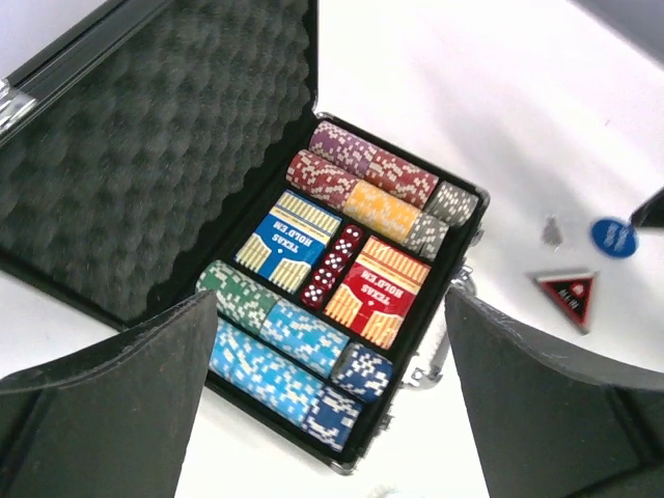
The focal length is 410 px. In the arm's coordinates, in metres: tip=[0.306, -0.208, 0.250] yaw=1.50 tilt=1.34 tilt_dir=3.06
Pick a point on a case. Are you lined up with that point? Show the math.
Case: at (158, 125)
Going straight down, the gripper lands at: (319, 382)
Offset right in the image ≈ -0.108 m
Offset up in the image ≈ 0.136 m
Image right, in the arm's axes = (cos(yaw), sin(yaw)) = (cos(1.50), sin(1.50)) = (0.071, 0.997)
Image up, in the arm's axes = (-sin(yaw), cos(yaw)) = (-0.997, 0.071)
Move = offset right * image right + offset up * image up = -0.108 * (0.071, 0.997) + 0.136 * (-0.997, 0.071) = (-0.143, -0.098) m
Goal = tip + move = (0.306, -0.208) + (-0.143, -0.098) = (0.163, -0.306) m
Length of the move = sqrt((-0.143)^2 + (-0.098)^2) = 0.173 m
Lined up (within 0.02 m)? 0.173 >= 0.02, so no
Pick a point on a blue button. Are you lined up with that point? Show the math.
Blue button: at (614, 236)
Going straight down, the gripper lands at: (319, 382)
Offset right in the image ≈ 0.320 m
Offset up in the image ≈ 0.157 m
Image right, in the arm's axes = (cos(yaw), sin(yaw)) = (cos(1.50), sin(1.50)) = (0.071, 0.997)
Image up, in the arm's axes = (-sin(yaw), cos(yaw)) = (-0.997, 0.071)
Move = offset right * image right + offset up * image up = 0.320 * (0.071, 0.997) + 0.157 * (-0.997, 0.071) = (-0.134, 0.330) m
Goal = tip + move = (0.306, -0.208) + (-0.134, 0.330) = (0.172, 0.122) m
Length of the move = sqrt((-0.134)^2 + 0.330^2) = 0.356 m
Lined up (within 0.02 m)? 0.356 >= 0.02, so no
